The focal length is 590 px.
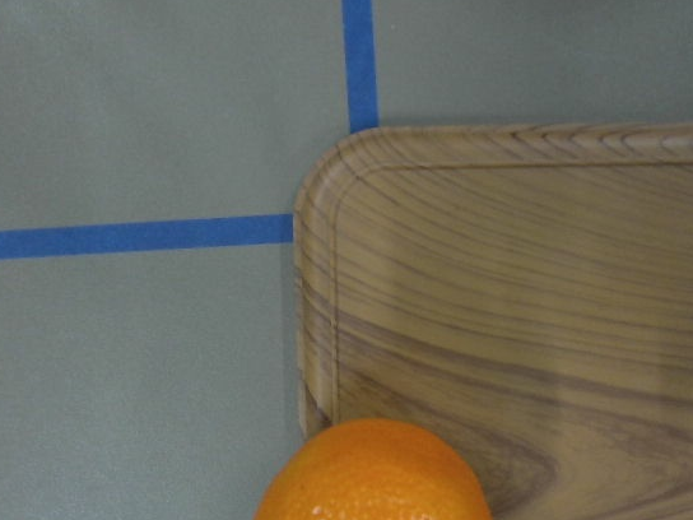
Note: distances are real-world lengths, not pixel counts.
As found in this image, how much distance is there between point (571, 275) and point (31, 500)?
20.2 centimetres

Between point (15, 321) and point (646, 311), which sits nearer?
point (646, 311)

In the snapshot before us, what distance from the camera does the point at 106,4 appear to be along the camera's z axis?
0.204m

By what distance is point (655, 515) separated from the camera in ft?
0.607

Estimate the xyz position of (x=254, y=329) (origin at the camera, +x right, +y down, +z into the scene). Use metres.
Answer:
(-0.032, 0.024, 0.206)

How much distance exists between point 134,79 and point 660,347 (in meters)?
0.193

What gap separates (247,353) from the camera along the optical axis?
0.676ft

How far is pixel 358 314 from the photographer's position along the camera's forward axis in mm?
192

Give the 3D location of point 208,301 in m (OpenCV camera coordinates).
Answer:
(-0.048, 0.014, 0.206)

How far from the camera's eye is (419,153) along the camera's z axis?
190mm

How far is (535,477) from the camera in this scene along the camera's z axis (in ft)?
0.615

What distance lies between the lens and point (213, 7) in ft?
0.662

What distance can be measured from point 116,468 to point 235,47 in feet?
0.496

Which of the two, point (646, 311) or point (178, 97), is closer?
point (646, 311)

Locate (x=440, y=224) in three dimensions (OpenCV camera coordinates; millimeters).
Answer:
(30, -11, 189)

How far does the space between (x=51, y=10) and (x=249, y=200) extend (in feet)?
0.300

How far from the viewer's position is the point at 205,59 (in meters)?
0.203

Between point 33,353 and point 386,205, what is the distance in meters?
0.133

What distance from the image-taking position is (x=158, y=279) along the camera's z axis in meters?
0.207

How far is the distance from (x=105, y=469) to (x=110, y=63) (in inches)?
5.53

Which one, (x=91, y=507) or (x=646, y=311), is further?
(x=91, y=507)
